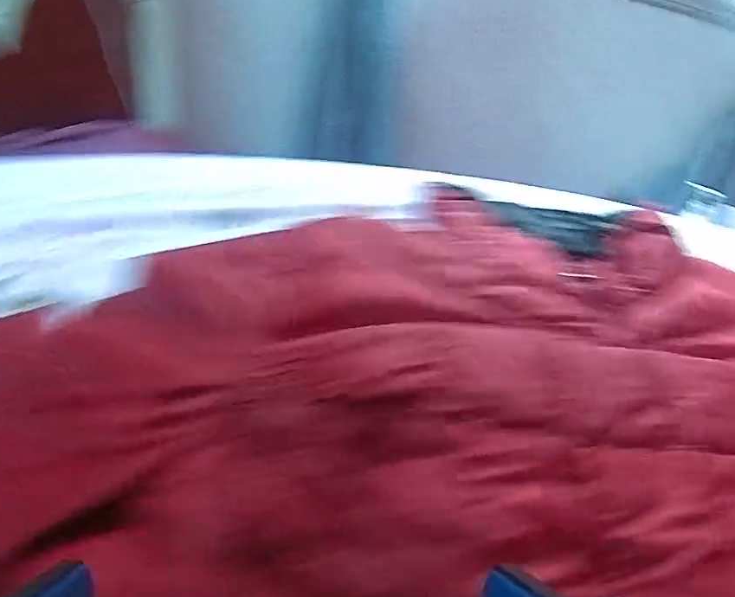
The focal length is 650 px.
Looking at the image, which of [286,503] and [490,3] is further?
[490,3]

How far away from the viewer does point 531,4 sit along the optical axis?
3.912 ft

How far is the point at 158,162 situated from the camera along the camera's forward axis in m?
0.52

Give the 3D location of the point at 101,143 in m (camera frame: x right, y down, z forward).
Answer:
(-0.523, -0.332, 1.209)

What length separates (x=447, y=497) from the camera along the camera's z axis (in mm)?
198

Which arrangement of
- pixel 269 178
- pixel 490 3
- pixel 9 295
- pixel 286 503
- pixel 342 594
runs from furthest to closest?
pixel 490 3, pixel 269 178, pixel 9 295, pixel 286 503, pixel 342 594

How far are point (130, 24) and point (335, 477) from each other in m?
1.24

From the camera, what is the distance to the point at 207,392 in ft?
0.75

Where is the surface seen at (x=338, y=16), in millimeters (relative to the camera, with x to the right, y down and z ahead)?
(-39, -515, 1091)

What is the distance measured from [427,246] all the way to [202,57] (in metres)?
1.08

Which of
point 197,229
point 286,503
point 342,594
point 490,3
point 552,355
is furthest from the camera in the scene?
point 490,3

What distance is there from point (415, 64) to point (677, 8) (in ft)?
1.91

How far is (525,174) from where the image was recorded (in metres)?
1.37

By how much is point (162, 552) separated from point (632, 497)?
0.523 feet

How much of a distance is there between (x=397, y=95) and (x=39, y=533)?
1.12 m

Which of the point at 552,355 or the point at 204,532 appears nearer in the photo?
the point at 204,532

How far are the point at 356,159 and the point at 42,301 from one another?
95.0 centimetres

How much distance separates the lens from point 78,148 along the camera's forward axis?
1196 mm

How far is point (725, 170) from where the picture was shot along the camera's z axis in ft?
3.95

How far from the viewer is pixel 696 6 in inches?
45.01

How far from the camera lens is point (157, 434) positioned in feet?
0.68

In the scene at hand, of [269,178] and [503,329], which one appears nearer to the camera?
[503,329]

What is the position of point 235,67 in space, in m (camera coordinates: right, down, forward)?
(-0.256, -0.481, 1.252)
